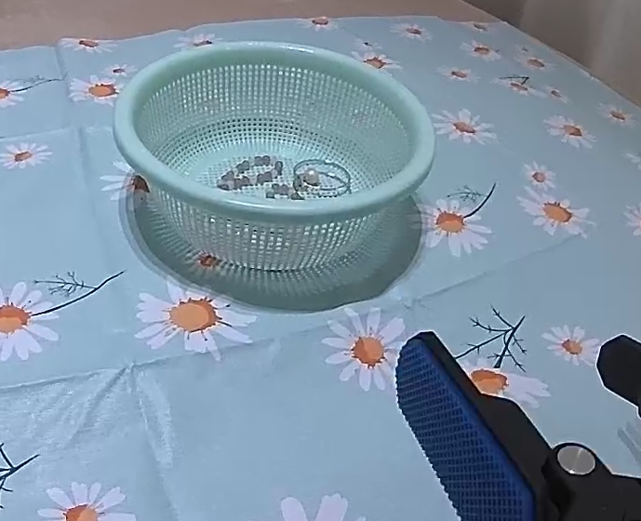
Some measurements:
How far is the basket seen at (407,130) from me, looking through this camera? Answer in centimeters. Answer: 38.2 cm
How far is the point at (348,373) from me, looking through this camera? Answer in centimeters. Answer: 31.1 cm
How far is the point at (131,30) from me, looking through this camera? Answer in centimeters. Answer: 61.7 cm
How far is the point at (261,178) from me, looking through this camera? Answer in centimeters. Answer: 42.1 cm
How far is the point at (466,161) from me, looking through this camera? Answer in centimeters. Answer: 48.3 cm
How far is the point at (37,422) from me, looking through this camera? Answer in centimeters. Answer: 24.5 cm
